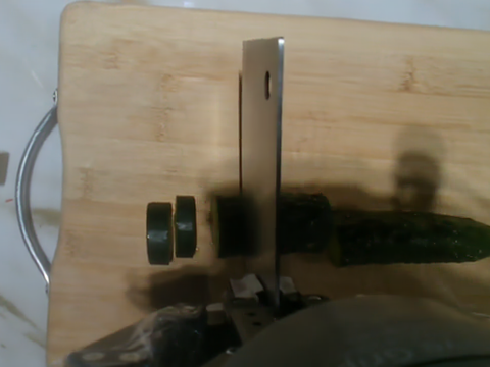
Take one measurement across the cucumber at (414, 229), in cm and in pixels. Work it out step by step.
Actual size ~ 2.8 cm
Endpoints: (414, 212), (414, 262)
Apparent size = 262 - 212 = 50 px
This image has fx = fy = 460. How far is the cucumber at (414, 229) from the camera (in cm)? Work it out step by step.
Distance from the camera = focal length * actual size / apparent size = 460 * 2.8 / 50 = 25.8 cm
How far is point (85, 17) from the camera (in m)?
0.268
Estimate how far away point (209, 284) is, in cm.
28.8
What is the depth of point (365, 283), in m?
0.286
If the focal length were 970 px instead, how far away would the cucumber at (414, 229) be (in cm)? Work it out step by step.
Distance from the camera = focal length * actual size / apparent size = 970 * 2.8 / 50 = 54.3 cm
